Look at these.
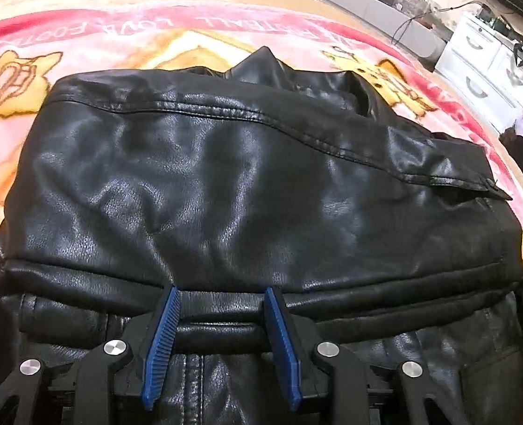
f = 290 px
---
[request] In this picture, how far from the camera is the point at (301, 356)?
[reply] 75 millimetres
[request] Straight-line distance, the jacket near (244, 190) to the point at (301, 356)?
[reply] 85 millimetres
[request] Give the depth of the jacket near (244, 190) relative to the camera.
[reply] 139 millimetres
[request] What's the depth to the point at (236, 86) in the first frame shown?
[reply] 188 millimetres
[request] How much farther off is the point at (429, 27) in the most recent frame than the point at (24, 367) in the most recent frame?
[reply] 1173 millimetres
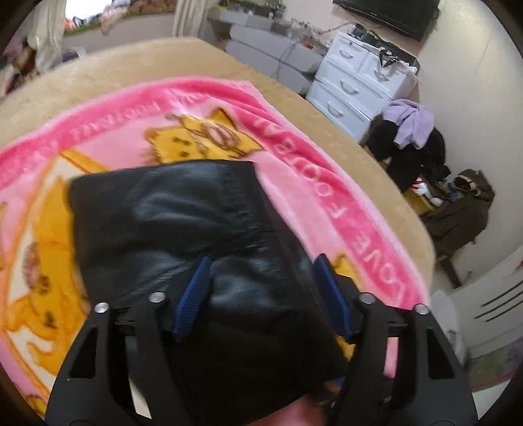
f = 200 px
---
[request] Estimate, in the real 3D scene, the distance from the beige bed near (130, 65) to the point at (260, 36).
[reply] 1286 millimetres
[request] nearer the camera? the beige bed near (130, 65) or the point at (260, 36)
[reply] the beige bed near (130, 65)
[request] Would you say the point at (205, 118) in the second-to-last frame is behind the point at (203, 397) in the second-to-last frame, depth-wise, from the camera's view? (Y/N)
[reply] Y
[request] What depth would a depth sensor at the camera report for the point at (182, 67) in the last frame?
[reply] 593 millimetres
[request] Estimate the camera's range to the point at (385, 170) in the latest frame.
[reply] 922 millimetres
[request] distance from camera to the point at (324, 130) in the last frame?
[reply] 523 millimetres
